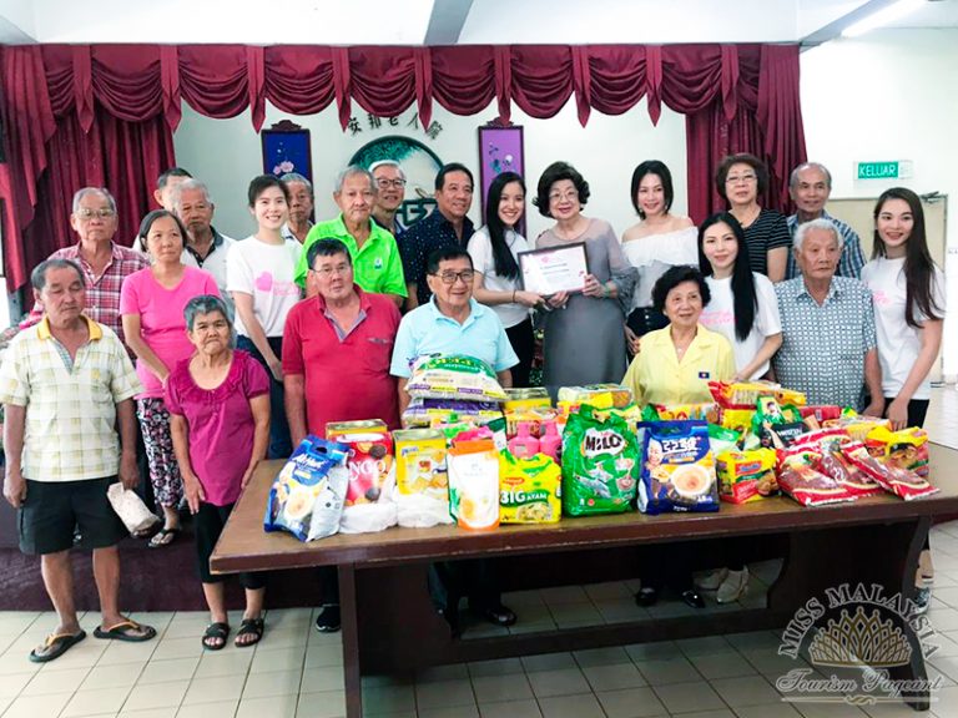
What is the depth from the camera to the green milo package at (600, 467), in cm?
206.1
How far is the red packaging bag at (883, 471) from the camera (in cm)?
218.0
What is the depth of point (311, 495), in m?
1.973
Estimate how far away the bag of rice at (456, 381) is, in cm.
248.2
